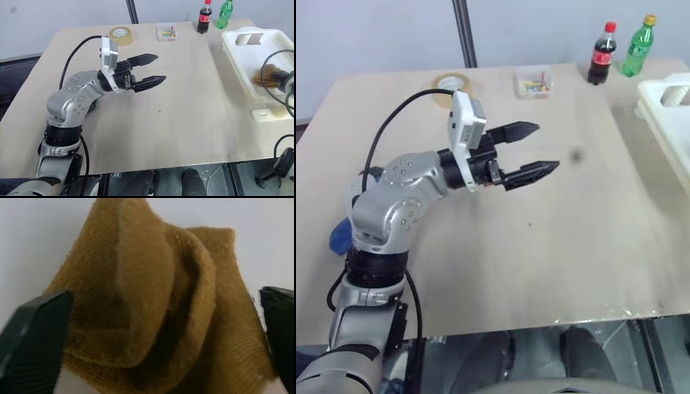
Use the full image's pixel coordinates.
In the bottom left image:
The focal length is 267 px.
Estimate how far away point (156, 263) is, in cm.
8.8
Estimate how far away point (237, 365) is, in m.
0.079
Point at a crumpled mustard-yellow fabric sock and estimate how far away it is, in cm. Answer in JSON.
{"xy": [155, 330], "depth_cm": 8.2}
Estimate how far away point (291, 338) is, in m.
0.076
